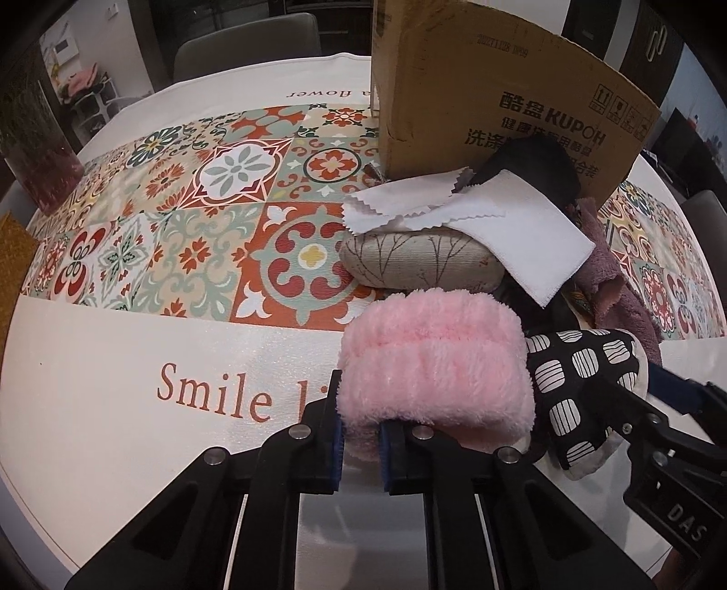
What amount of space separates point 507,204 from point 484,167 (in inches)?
1.88

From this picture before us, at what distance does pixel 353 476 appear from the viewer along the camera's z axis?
4.93 inches

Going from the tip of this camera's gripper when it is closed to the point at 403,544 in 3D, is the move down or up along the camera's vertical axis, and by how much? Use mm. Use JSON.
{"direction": "down", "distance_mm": 91}

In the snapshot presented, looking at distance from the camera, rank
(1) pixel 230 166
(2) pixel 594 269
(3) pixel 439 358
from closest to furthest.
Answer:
(3) pixel 439 358 < (2) pixel 594 269 < (1) pixel 230 166

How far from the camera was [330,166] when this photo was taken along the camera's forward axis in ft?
0.717

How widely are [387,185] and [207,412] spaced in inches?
7.24

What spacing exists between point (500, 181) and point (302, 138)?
19.5 centimetres

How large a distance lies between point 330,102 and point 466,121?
0.226 metres

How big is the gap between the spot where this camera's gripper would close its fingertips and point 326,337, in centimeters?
3.6

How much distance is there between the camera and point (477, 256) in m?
0.123

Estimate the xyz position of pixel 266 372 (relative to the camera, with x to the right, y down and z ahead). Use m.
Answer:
(-0.052, 0.036, 0.147)

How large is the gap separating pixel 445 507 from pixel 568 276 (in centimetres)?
12.5

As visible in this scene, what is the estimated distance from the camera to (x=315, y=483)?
0.209 ft

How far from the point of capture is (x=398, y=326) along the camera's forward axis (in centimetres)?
9.9

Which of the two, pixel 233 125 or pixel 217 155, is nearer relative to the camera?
pixel 217 155

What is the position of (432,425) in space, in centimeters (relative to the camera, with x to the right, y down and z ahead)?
(2.3, 3.7, 8.1)

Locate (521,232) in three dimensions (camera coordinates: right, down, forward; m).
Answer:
(0.087, -0.041, 0.128)

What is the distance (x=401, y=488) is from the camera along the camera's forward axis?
6.3 cm

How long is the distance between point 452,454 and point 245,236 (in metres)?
0.186

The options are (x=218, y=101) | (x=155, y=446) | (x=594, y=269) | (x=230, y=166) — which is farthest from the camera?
(x=218, y=101)

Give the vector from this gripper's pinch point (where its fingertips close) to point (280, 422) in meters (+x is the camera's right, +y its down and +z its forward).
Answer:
(-0.042, 0.025, 0.005)

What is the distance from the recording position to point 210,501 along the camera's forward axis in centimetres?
4.7

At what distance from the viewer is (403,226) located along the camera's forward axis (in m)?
0.142

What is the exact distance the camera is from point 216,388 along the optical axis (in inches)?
5.57

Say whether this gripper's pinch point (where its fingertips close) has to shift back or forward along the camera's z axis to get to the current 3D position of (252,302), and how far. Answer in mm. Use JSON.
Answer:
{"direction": "forward", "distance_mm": 34}

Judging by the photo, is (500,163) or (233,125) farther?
(233,125)

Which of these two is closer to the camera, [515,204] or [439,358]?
[439,358]
